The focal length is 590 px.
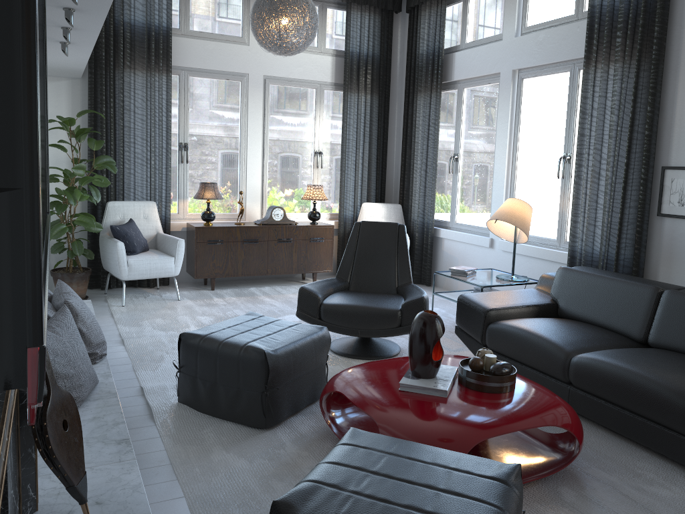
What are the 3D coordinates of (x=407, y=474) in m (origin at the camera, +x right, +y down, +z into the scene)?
(0.18, 0.66, 1.63)

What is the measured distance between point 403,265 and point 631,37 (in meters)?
2.15

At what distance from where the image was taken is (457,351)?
156 inches

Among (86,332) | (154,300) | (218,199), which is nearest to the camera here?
(86,332)

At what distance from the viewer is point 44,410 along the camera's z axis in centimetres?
159

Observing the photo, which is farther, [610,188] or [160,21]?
[160,21]

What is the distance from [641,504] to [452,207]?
398 centimetres

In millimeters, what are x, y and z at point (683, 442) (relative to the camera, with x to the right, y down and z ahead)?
(1391, 854, 2419)

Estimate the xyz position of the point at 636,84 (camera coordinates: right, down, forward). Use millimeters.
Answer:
(1942, -981, 3916)

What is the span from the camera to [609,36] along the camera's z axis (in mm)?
4098

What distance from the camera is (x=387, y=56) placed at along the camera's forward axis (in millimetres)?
6474

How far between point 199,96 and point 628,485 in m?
4.85

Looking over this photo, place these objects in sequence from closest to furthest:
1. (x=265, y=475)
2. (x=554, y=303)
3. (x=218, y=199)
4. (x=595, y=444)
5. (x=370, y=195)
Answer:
(x=265, y=475)
(x=595, y=444)
(x=554, y=303)
(x=218, y=199)
(x=370, y=195)

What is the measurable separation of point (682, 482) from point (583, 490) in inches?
17.6

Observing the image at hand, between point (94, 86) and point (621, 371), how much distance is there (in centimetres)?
470

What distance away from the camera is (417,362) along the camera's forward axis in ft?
8.10

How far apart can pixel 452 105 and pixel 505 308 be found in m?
2.98

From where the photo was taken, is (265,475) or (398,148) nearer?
(265,475)

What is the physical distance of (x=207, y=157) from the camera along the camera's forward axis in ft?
19.2

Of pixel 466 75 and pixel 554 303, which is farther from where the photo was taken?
pixel 466 75

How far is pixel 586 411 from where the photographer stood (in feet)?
9.36

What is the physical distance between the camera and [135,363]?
3506 millimetres

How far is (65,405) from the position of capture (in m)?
1.70
